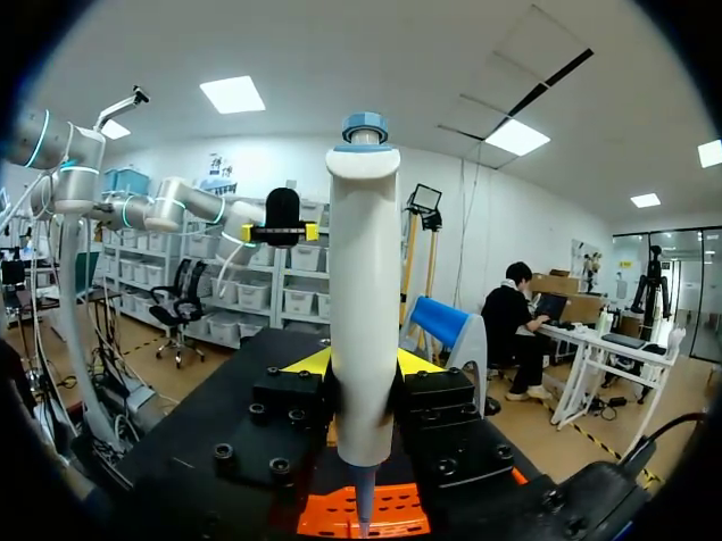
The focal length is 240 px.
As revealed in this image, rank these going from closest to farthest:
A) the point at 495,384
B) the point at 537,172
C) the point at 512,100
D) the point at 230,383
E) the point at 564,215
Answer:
the point at 230,383
the point at 512,100
the point at 495,384
the point at 537,172
the point at 564,215

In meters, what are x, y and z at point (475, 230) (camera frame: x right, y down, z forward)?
(1.490, -0.518, 2.833)

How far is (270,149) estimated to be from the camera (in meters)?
2.598

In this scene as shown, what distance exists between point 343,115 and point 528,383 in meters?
3.178

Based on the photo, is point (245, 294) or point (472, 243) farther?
point (472, 243)

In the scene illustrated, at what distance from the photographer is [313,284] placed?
8.345 ft

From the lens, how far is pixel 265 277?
7.997 ft

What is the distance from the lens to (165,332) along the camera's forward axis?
2.097 m

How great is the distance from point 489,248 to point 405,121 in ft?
6.313

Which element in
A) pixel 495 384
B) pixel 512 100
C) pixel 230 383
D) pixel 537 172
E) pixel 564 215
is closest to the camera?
pixel 230 383

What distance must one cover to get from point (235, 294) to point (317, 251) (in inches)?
36.68

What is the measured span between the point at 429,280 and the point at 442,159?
165.2 cm

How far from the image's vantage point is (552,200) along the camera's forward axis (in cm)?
294.6

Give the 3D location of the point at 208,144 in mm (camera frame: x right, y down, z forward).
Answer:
(-2153, -1738, 2523)

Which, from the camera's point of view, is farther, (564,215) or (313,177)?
(564,215)

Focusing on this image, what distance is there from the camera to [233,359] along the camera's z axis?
2.068 feet

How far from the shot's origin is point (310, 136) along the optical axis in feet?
8.640

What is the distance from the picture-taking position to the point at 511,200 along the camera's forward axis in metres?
2.878

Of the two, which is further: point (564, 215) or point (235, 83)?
point (564, 215)

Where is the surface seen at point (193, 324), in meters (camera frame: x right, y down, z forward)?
(-1.807, 0.597, 2.090)

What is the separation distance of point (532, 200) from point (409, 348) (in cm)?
348.4

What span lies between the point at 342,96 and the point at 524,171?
265.6 cm

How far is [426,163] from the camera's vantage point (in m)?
2.760
